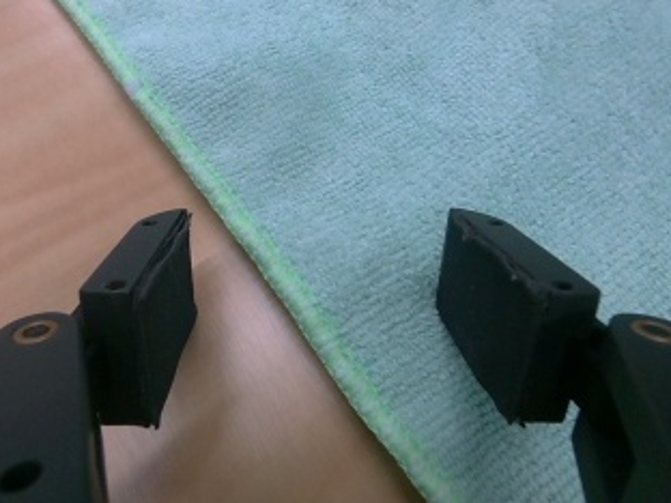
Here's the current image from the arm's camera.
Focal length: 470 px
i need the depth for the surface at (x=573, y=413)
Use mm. 91
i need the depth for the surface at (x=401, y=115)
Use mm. 133
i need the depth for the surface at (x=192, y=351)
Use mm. 103
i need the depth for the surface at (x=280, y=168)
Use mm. 123
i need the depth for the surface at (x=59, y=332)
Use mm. 63
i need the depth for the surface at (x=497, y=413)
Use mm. 98
